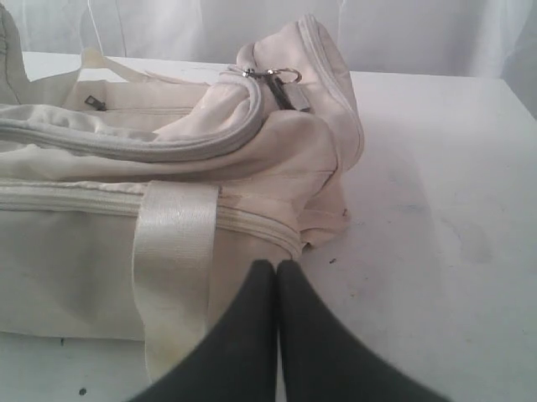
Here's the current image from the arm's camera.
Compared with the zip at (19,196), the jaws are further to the right in the image.
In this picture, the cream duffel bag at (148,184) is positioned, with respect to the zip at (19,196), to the right.
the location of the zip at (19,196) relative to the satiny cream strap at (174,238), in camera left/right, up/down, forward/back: 0.084 m to the left, 0.020 m up and 0.017 m forward
